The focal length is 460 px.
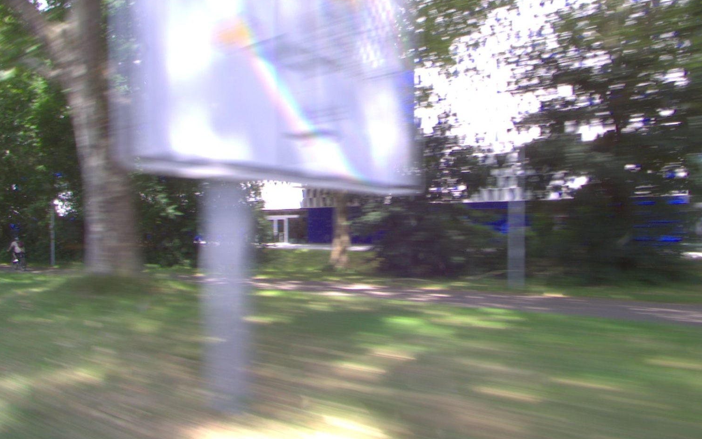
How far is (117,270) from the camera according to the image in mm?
9249

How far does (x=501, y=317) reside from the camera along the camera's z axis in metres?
7.29

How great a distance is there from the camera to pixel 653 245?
43.5ft

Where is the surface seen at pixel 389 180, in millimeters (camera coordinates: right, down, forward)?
(443, -421, 5198)

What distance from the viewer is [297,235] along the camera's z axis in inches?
2050

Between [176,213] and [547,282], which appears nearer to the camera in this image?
[547,282]

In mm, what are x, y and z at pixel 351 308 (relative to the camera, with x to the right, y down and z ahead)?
(19, 1455, 7791)

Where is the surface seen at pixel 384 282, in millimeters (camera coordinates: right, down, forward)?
(1153, 2057, 15362)

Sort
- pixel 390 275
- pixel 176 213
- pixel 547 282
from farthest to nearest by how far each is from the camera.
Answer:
1. pixel 176 213
2. pixel 390 275
3. pixel 547 282

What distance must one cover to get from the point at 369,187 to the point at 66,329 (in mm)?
4485

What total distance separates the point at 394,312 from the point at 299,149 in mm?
4176

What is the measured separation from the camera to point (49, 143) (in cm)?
2659

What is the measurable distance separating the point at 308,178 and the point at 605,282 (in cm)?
1370

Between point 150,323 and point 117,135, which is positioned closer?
point 150,323

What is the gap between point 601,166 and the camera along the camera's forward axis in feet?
43.5

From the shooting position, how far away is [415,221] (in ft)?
56.3

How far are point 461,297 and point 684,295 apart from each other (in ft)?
19.2

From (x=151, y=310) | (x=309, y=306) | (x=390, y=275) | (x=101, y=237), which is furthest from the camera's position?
(x=390, y=275)

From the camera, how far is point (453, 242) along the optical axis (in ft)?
56.8

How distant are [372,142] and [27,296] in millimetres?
7472

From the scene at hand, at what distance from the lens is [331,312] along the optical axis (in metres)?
7.10

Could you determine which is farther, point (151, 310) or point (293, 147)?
point (151, 310)

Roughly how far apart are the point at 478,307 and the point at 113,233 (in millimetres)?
7349
